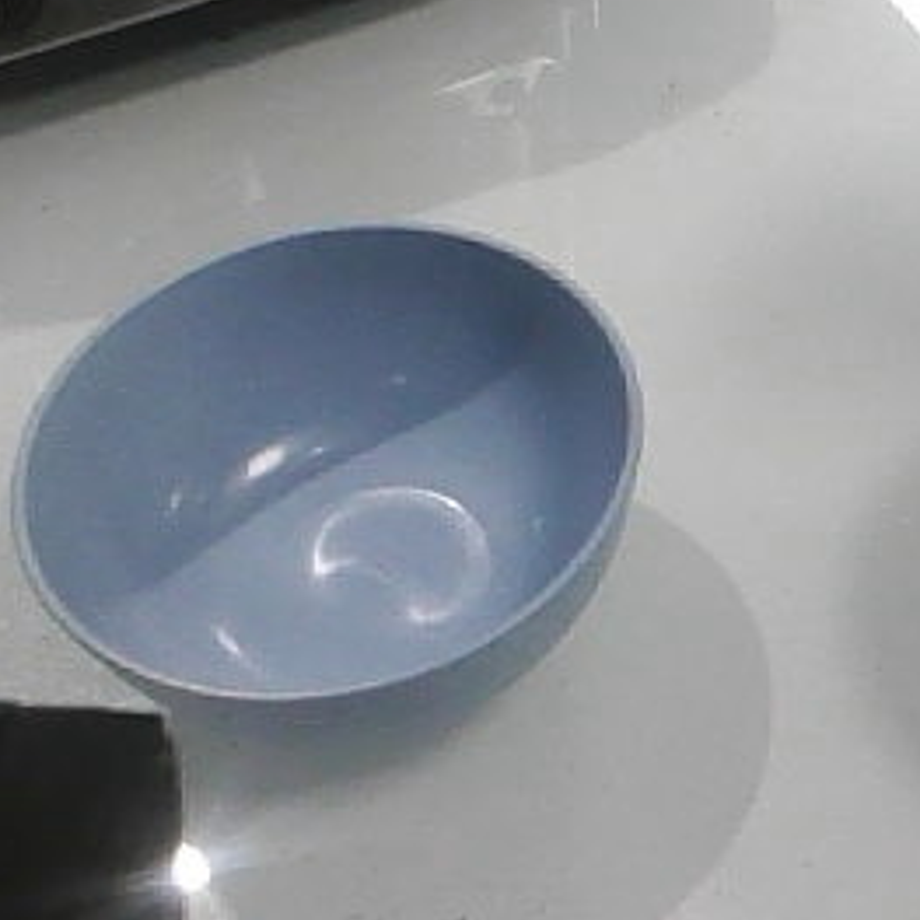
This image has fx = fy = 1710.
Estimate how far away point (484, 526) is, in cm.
42.5
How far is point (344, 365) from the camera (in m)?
0.43
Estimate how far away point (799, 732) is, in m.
0.39
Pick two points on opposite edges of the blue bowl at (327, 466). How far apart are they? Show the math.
Physical size ~ 13.4 cm
Edge pixels: (17, 491), (639, 457)
Size in pixels = sqrt((639 - 17)**2 + (491 - 457)**2) = 623 px
